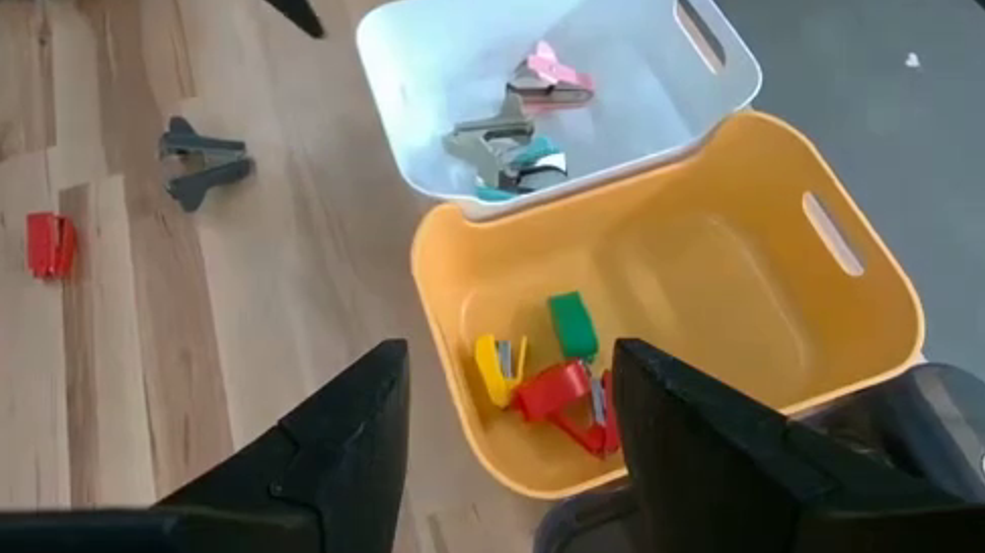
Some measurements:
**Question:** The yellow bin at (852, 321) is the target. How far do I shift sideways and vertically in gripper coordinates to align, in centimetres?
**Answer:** right: 17.9 centimeters, then down: 8.7 centimeters

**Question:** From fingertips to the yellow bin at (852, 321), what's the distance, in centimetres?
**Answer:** roughly 27.3 centimeters

